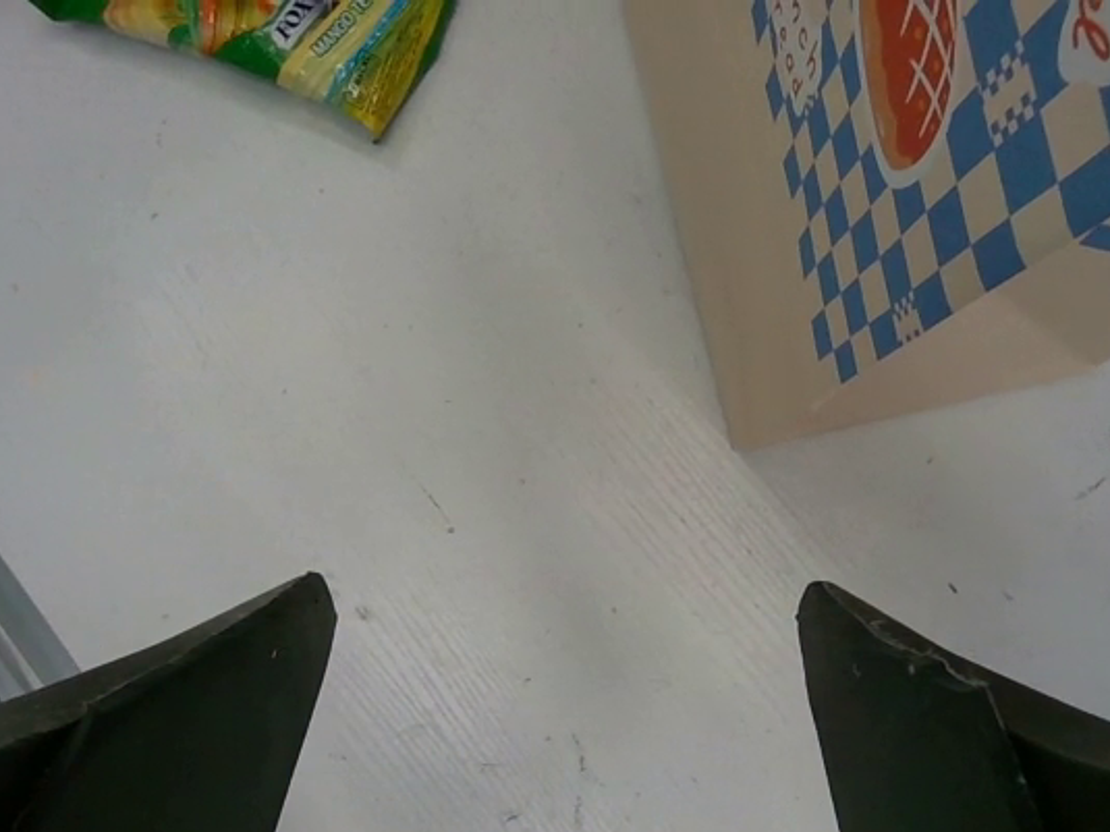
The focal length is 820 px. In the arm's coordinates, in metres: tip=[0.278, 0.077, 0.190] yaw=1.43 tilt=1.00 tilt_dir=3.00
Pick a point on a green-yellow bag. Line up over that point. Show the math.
Green-yellow bag: at (355, 57)
Going straight down, the gripper lands at: (583, 600)
Offset right in the image ≈ -0.094 m
Offset up in the image ≈ 0.218 m
Image right, in the arm's axes = (cos(yaw), sin(yaw)) = (cos(1.43), sin(1.43)) = (0.140, 0.990)
Image up, in the arm's axes = (-sin(yaw), cos(yaw)) = (-0.990, 0.140)
Move = offset right × image right + offset up × image up = -0.094 × (0.140, 0.990) + 0.218 × (-0.990, 0.140) = (-0.229, -0.063) m
Goal = tip + move = (0.278, 0.077) + (-0.229, -0.063) = (0.049, 0.014) m
Length of the move = √((-0.229)² + (-0.063)²) = 0.238 m
Already lined up (within 0.02 m)? 0.238 ≥ 0.02, so no
